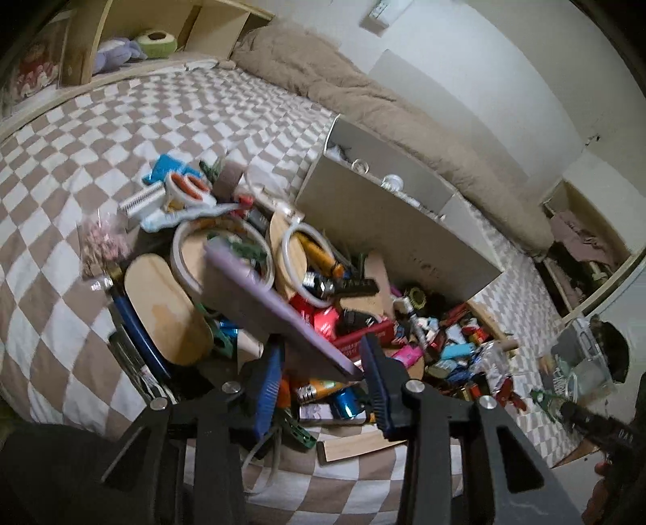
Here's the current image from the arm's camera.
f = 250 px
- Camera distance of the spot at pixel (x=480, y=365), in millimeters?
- approximately 278 mm
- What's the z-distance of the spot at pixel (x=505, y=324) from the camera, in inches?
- approximately 18.5 in
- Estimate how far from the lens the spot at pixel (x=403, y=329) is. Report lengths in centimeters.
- approximately 23.4 cm
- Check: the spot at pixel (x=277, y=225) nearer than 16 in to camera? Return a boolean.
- true
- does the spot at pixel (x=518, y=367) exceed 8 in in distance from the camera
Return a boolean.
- true
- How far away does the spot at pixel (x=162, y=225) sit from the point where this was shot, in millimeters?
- approximately 160 mm
